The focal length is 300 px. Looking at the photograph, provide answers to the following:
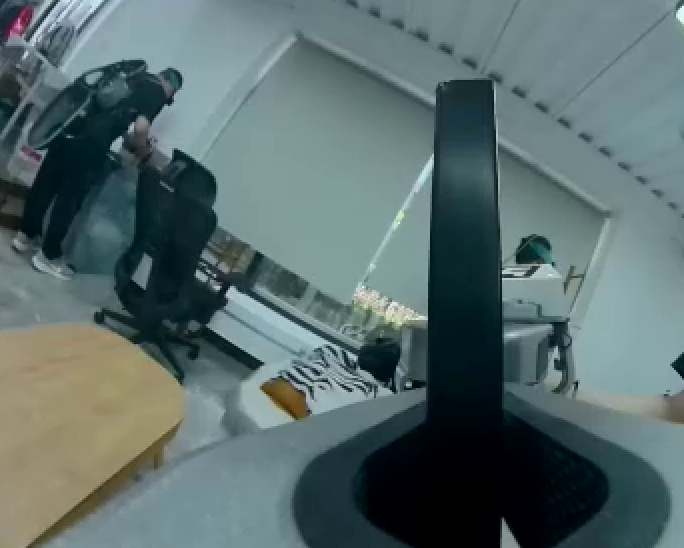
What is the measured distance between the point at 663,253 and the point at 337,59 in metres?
3.59

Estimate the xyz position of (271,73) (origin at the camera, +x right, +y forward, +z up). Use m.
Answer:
(-0.744, 2.484, 1.732)

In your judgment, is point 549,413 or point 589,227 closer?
point 549,413

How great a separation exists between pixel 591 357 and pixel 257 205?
10.051 feet

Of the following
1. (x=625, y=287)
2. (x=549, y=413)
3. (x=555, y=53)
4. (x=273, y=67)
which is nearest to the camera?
(x=549, y=413)

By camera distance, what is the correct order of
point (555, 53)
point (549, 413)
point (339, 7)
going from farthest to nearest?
point (339, 7) → point (555, 53) → point (549, 413)

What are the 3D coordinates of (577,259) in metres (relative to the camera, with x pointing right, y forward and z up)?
(2.032, 2.118, 0.088)

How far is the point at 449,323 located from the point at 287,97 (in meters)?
2.88

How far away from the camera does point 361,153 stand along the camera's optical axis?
94.19 inches

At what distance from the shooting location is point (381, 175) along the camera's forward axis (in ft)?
7.79

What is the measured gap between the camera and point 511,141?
6.643 feet

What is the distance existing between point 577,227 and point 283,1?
11.289 feet

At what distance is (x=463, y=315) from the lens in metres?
0.07

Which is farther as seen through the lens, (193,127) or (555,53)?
(193,127)

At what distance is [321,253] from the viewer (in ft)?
8.09

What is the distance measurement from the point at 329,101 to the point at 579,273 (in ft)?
8.89

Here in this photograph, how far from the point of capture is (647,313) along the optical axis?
1809 mm

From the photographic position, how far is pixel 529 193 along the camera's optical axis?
2168 mm

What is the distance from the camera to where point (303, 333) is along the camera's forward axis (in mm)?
2290

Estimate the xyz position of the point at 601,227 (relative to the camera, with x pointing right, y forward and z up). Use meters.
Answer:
(2.321, 2.052, 0.392)

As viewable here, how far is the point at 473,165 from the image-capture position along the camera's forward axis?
7.2cm

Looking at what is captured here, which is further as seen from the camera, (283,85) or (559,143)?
(283,85)

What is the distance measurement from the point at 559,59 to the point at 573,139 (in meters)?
0.84
